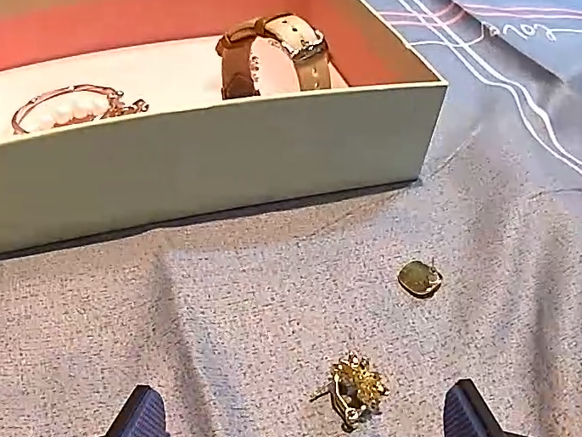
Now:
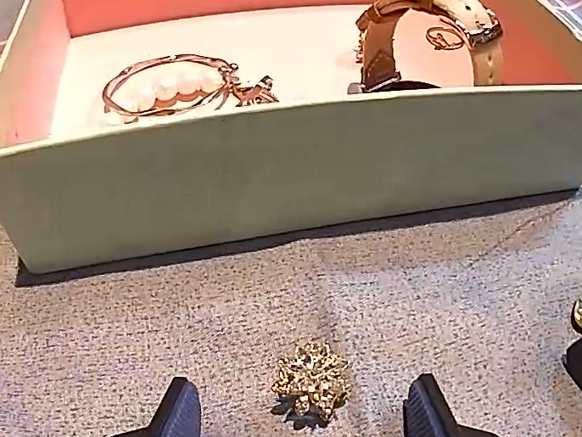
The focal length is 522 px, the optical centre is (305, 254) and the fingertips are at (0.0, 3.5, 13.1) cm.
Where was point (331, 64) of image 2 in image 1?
[200, 87]
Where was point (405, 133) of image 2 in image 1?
[235, 136]
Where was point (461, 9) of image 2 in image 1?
[288, 31]
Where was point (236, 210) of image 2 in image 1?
[106, 206]
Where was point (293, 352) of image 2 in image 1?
[141, 314]
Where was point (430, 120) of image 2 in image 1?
[256, 124]
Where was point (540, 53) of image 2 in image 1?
[380, 64]
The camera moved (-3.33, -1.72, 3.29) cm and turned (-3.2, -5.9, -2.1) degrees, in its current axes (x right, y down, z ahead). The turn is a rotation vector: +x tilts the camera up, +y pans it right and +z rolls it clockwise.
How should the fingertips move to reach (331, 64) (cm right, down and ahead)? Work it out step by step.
In image 1: (200, 87)
Lens distortion: too large to triangulate
Depth ~ 21.7 cm
Right of the camera ~ 1.1 cm
Down from the camera ~ -8.3 cm
From the fingertips = (right, down, depth) - fingertips = (1.1, -8.3, 21.7) - (0.0, 3.5, 13.1) = (1.1, -11.8, 8.6) cm
Between the fingers? no
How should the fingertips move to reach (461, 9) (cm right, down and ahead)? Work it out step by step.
In image 1: (288, 31)
Lens distortion: too large to triangulate
Depth ~ 14.6 cm
Right of the camera ~ 4.9 cm
Down from the camera ~ -7.7 cm
From the fingertips = (right, down, depth) - fingertips = (4.9, -7.7, 14.6) - (0.0, 3.5, 13.1) = (4.9, -11.2, 1.5) cm
Between the fingers? no
